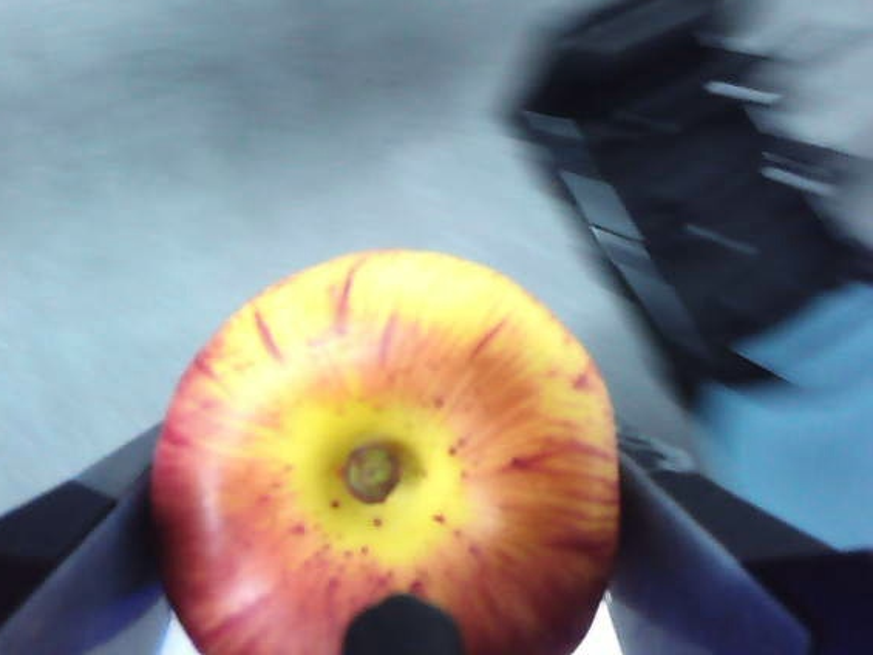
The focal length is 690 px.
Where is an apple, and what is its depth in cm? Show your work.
Position in the image: (394, 427)
Edges: (156, 452), (615, 452)
Span in pixels = 615 - 156 = 459 px
True span: about 6.3 cm
Depth = focal length * true span / span in pixels = 690 * 6.3 / 459 = 9.5 cm
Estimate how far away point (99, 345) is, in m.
0.300
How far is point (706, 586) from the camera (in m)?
0.089
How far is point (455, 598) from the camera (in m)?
0.084
